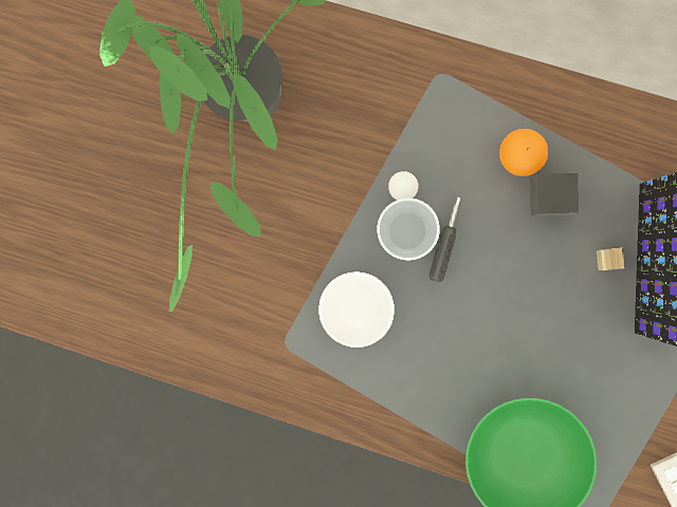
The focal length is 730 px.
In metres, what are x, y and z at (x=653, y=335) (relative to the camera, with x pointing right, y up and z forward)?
(0.388, -0.101, 0.905)

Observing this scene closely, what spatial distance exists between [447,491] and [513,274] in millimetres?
873

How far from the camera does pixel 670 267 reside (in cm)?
85.7

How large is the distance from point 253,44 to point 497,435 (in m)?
0.60

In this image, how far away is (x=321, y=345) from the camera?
1.01m

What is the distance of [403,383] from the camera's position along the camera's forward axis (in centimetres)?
100.0

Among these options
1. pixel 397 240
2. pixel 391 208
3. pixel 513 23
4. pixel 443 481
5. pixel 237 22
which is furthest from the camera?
pixel 443 481

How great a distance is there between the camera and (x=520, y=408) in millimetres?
968

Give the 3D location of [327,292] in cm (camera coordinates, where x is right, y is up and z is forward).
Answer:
(-1.5, -5.2, 98.0)

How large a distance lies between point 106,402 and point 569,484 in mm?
1171

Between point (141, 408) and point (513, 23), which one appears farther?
point (141, 408)

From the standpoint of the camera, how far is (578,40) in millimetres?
1425

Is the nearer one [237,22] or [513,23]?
[237,22]

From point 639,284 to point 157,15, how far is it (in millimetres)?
754

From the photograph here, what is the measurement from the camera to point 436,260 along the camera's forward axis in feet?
3.21

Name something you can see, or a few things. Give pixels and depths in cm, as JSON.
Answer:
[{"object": "screwdriver", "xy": [444, 247], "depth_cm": 97.8}, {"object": "cube", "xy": [610, 259], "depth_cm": 95.3}, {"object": "bowl", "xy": [531, 456], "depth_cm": 98.2}, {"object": "block", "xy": [554, 194], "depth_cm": 93.6}]

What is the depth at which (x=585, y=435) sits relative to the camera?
3.072ft

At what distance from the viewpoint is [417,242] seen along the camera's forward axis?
99.6 cm
